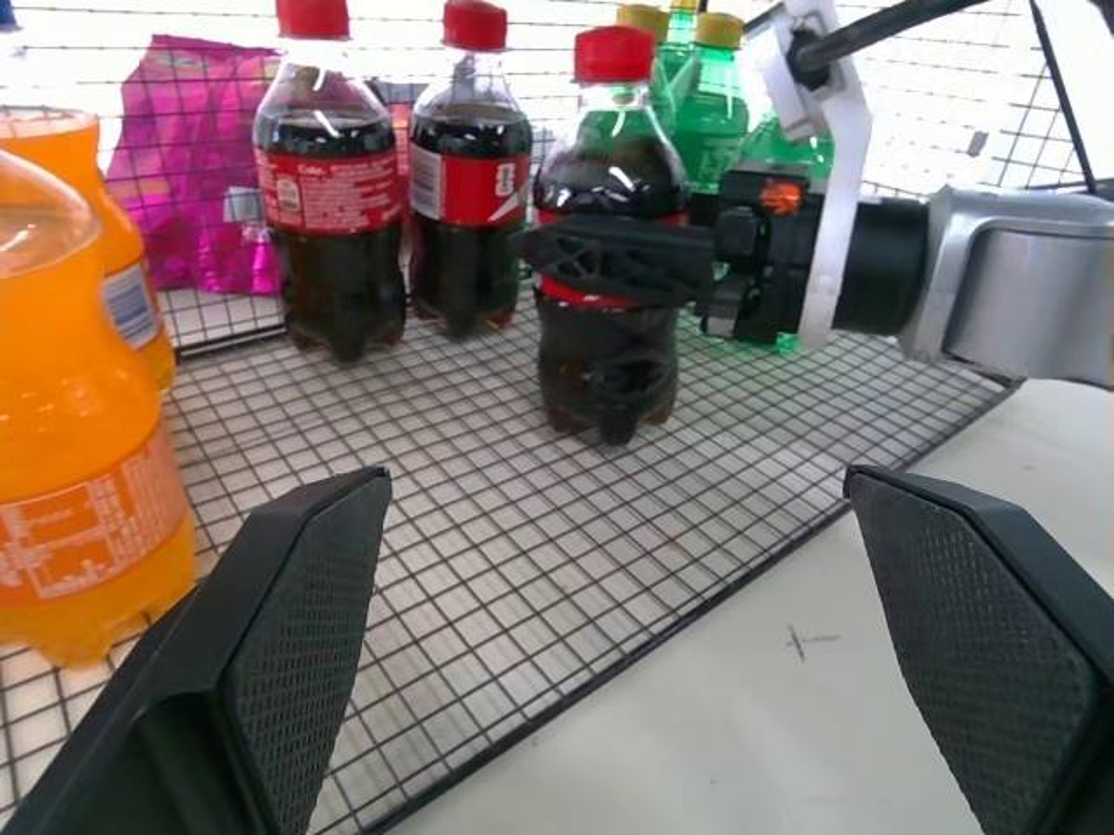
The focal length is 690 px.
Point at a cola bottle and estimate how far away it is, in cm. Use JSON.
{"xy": [470, 129], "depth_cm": 30.6}
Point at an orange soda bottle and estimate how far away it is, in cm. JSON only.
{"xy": [94, 508], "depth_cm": 17.0}
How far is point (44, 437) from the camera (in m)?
0.159
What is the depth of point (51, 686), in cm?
19.2
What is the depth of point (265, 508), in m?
0.080
